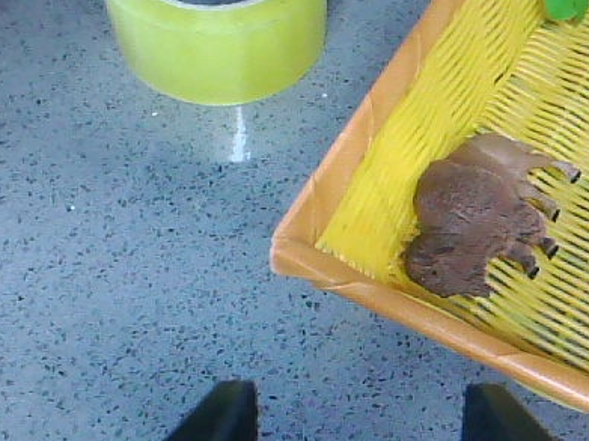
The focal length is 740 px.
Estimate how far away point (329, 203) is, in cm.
25.3
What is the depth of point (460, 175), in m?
0.300
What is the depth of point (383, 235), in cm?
28.8
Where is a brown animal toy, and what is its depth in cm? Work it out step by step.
Position in the image: (479, 208)
Endpoints: (414, 198), (554, 241)
Apparent size = √((554 − 414)² + (241 − 198)²) = 146 px
Physical size ≈ 5.8 cm
Depth = focal length × physical size ÷ apparent size = 740 × 5.8 ÷ 146 = 29.4 cm
